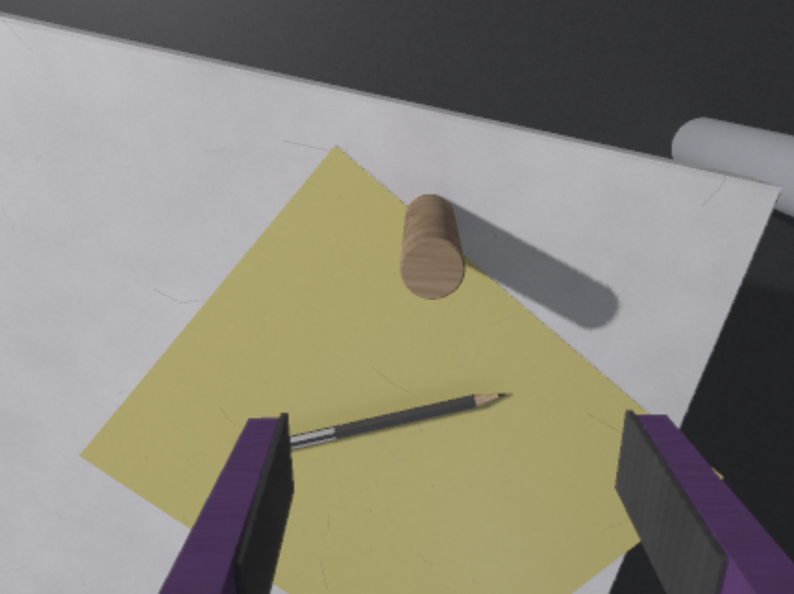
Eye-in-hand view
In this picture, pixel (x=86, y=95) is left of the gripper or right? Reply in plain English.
Horizontally, pixel (x=86, y=95) is offset from the gripper to the left.
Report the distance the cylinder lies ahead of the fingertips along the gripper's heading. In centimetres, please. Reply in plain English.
The remaining forward travel before the fingers are even with the cylinder is 10.2 centimetres.
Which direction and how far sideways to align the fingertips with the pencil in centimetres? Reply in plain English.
I need to move sideways to line up with the pencil, and the move is 1.4 centimetres left.
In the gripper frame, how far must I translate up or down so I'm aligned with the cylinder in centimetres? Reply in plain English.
Seen from the wrist camera, the cylinder sits off the gripper axis vertically, at 0.5 centimetres up.
